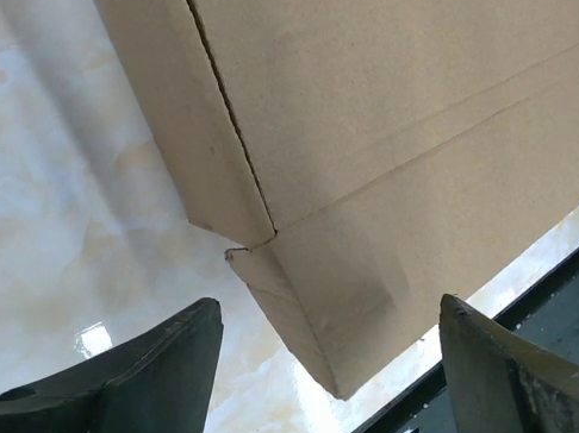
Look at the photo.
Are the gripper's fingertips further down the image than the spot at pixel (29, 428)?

no

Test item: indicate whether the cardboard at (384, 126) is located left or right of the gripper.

right

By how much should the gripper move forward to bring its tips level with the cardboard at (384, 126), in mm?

45 mm

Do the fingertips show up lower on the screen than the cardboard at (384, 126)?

yes

